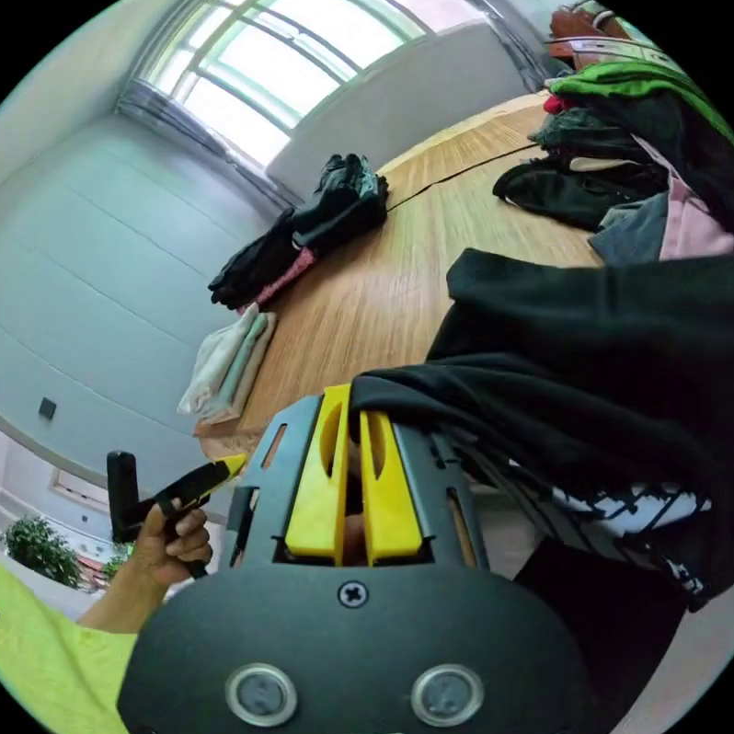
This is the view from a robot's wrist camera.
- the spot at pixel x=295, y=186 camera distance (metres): 2.303
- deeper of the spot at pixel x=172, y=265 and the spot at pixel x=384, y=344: spot at pixel x=172, y=265
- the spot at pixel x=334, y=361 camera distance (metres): 0.554
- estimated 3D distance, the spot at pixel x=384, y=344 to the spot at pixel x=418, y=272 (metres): 0.187
